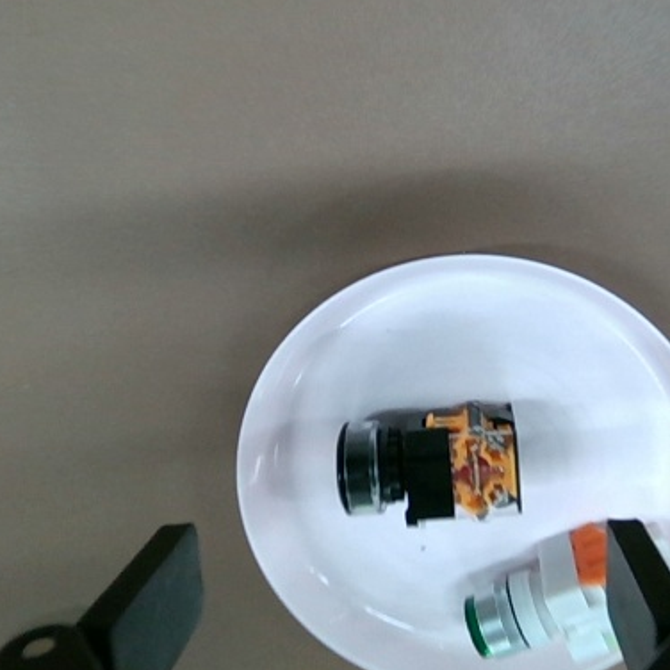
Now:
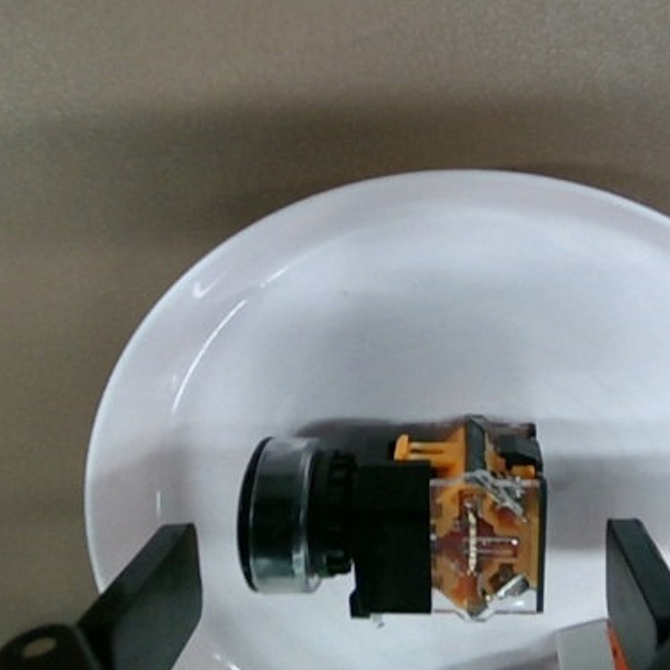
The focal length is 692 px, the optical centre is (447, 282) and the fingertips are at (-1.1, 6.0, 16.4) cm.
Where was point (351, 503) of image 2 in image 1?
[403, 455]
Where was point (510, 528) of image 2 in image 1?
[498, 461]
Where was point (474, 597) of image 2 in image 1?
[480, 507]
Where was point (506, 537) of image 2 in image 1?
[496, 467]
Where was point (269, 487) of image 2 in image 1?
[353, 449]
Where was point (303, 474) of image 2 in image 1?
[373, 442]
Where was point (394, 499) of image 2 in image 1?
[428, 449]
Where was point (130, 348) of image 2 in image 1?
[265, 371]
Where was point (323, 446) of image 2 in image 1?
[382, 426]
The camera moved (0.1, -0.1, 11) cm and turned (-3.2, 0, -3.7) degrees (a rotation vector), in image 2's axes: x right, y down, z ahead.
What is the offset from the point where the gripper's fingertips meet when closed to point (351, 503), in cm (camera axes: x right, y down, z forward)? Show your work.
Match in image 1: (403, 455)
Lens distortion: small
With the camera's turn undone = (403, 455) rotated by (3.2, 0, 3.7) degrees = (394, 411)
Disparity in y = 411 - 503 = -92 px
Pixels from centre = 411 - 282 = 129 px
Depth = (focal length × move down - pixels from centre × move ahead) / disparity = (692 × (-0.1) - 129 × 11) / (-92) = (-69.2 - 1419) / (-92) = -1488.2 / (-92) = 16.2 cm
Right of the camera = (x - centre x) × depth / focal length = (351 - 447) × 16.2 / 692 = -2.2 cm
Down from the camera = (y - centre y) × depth / focal length = (503 - 282) × 16.2 / 692 = 5.2 cm
From the fingertips = (right, down, depth) - fingertips = (-2.2, 5.2, 16.2) - (-1.1, 6.0, 16.4) = (-1.1, -0.8, -0.2) cm
Between the fingers? yes
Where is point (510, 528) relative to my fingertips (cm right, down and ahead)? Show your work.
Match in image 1: (498, 461)
Lens distortion: small
With the camera's turn undone = (498, 461) rotated by (3.2, 0, 3.7) degrees = (487, 423)
Disparity in y = 423 - 528 = -105 px
Pixels from centre = 423 - 282 = 141 px
Depth = (focal length × move down - pixels from centre × move ahead) / disparity = (692 × (-0.1) - 141 × 11) / (-105) = (-69.2 - 1551) / (-105) = -1620.2 / (-105) = 15.4 cm
Right of the camera = (x - centre x) × depth / focal length = (510 - 447) × 15.4 / 692 = 1.4 cm
Down from the camera = (y - centre y) × depth / focal length = (528 - 282) × 15.4 / 692 = 5.5 cm
From the fingertips = (right, down, depth) - fingertips = (1.4, 5.5, 15.4) - (-1.1, 6.0, 16.4) = (2.5, -0.5, -1.0) cm
Between the fingers? maybe
